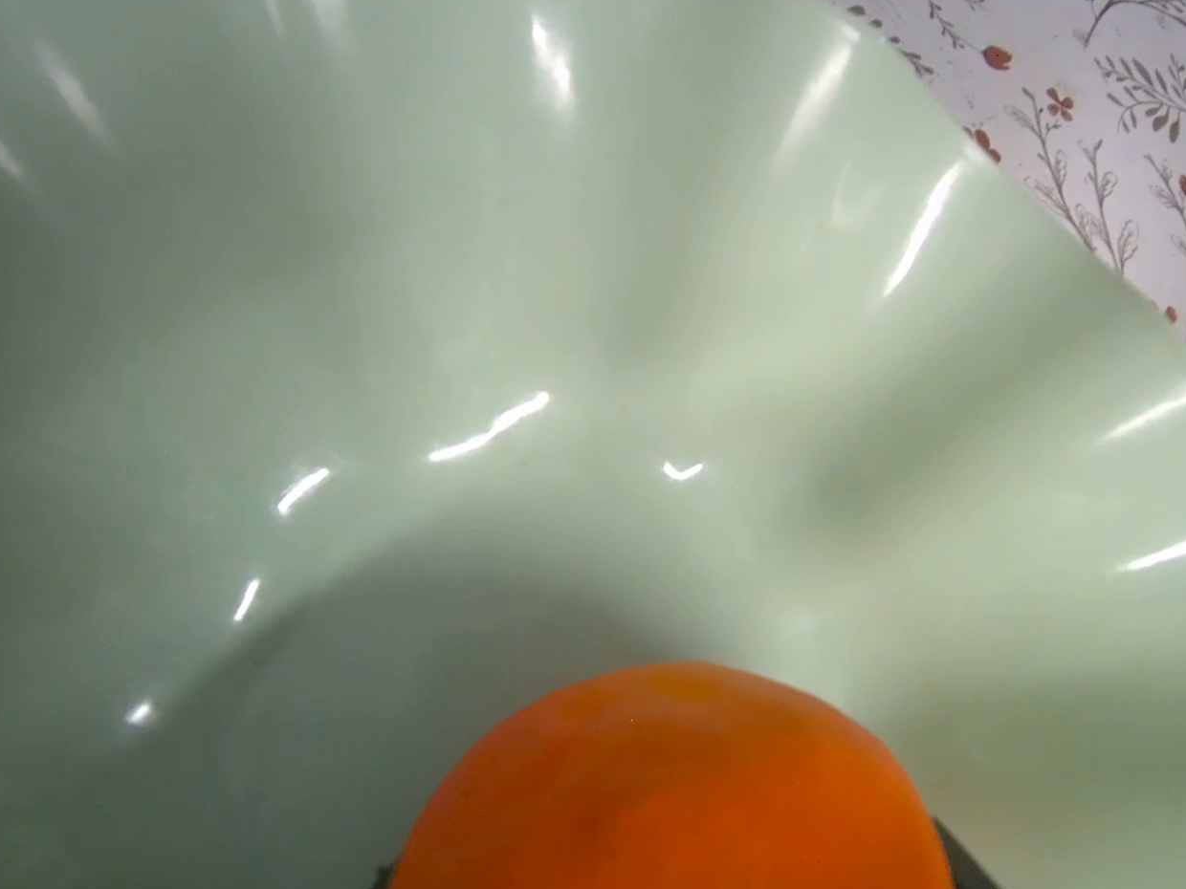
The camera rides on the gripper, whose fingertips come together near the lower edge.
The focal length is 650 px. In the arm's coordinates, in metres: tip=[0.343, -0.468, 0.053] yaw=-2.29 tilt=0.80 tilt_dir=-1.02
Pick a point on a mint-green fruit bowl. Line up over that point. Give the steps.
Mint-green fruit bowl: pixel (257, 313)
Where the gripper would land: (673, 859)
Gap right in the picture ≈ -0.063 m
Gap up in the picture ≈ 0.071 m
Picture right, in the arm's axes = (cos(yaw), sin(yaw)) = (cos(-2.29), sin(-2.29)) = (-0.659, -0.752)
Picture up, in the arm's axes = (-sin(yaw), cos(yaw)) = (0.752, -0.659)
Move = gap right · picture right + gap up · picture up = -0.063 · (-0.659, -0.752) + 0.071 · (0.752, -0.659) = (0.095, 0.001) m
Target = tip + move = (0.343, -0.468) + (0.095, 0.001) = (0.438, -0.467) m
Distance to move = √(0.095² + 0.001²) = 0.095 m
Lined up before moving (within 0.02 m)? 0.095 ≥ 0.02, so no
